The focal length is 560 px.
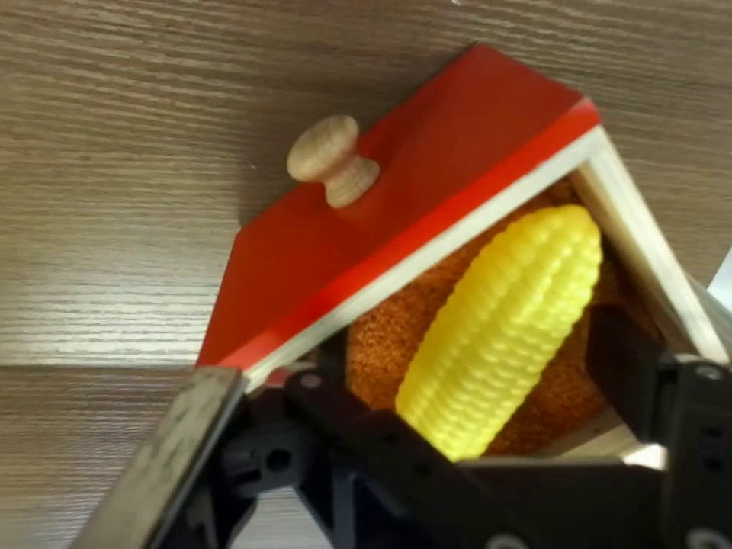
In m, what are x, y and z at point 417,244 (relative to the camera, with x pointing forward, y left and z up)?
(0.125, -0.011, 0.007)

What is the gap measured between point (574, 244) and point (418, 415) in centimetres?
6.9

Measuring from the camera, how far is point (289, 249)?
166 millimetres

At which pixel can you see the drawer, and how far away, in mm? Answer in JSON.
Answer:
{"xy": [426, 175], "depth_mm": 139}

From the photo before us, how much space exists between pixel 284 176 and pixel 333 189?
5.7 centimetres

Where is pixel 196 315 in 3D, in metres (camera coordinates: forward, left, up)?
(0.246, 0.074, -0.018)

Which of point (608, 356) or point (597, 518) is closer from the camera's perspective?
point (597, 518)

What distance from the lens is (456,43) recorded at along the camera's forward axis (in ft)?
0.64

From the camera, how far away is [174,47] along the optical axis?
18.6 cm

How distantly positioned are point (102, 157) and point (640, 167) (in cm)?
20.9

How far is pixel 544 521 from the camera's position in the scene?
3.23 inches

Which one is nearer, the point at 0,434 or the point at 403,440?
the point at 403,440

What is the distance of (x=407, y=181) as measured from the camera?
14.4 cm

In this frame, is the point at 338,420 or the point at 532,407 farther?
the point at 532,407

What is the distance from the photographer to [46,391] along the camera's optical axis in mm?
261

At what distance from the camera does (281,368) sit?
0.447 feet

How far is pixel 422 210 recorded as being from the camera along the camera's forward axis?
0.13m
